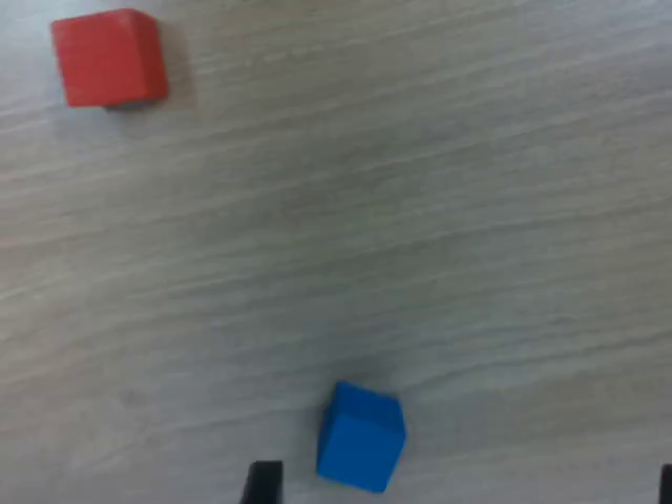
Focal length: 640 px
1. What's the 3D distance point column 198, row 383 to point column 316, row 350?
4.7 cm
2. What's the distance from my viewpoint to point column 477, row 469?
25.7 cm
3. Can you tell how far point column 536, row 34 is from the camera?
21.8 cm
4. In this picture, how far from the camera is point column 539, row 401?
25.0 cm
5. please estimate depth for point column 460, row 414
25.1 cm
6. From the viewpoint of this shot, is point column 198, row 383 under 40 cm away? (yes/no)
yes
